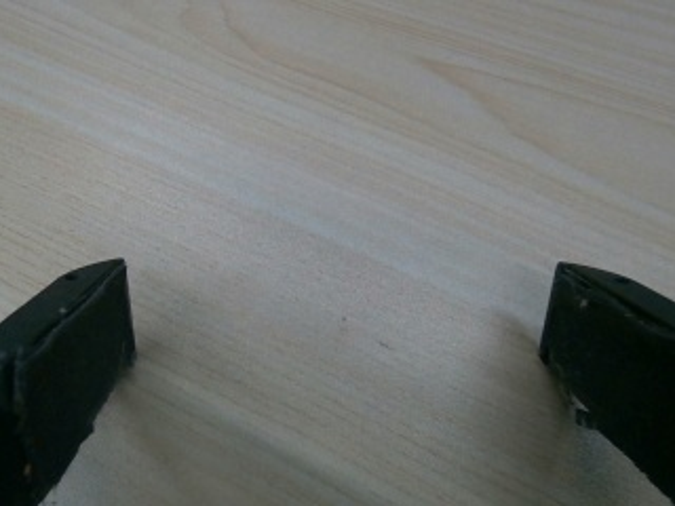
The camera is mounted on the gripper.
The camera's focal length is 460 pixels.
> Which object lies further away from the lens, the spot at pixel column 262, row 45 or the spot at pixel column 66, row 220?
spot at pixel column 262, row 45
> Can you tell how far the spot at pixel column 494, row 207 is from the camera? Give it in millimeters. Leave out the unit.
123
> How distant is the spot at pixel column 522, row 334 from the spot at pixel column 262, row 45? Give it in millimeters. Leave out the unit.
113
